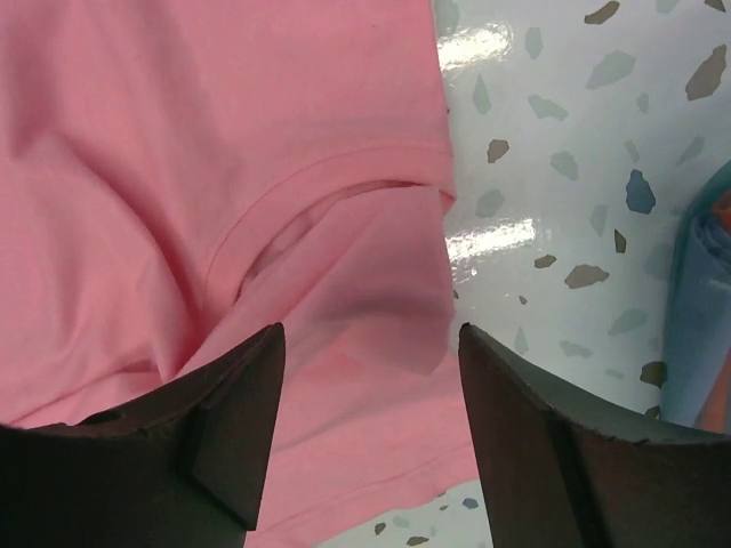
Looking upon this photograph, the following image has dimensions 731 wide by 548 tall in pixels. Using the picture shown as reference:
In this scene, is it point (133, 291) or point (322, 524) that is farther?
point (322, 524)

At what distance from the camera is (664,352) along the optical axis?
23.1cm

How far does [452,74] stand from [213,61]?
98mm

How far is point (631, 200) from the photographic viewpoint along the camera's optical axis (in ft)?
0.67

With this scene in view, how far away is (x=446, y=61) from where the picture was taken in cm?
18.3

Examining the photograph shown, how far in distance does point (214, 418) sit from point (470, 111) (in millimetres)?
161

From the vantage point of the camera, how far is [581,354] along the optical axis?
0.758 feet

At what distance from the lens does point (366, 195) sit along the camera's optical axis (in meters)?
0.19

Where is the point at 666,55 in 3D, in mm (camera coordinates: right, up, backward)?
(121, 94, -185)

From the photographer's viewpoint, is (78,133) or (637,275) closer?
(78,133)

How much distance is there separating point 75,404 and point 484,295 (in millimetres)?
218

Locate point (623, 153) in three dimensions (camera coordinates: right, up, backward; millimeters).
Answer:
(110, 57, -197)

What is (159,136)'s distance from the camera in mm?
190

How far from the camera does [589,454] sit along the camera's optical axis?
60 millimetres

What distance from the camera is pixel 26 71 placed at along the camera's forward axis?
180 millimetres

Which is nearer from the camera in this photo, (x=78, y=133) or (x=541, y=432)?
(x=541, y=432)

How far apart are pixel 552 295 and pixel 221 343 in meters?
0.16
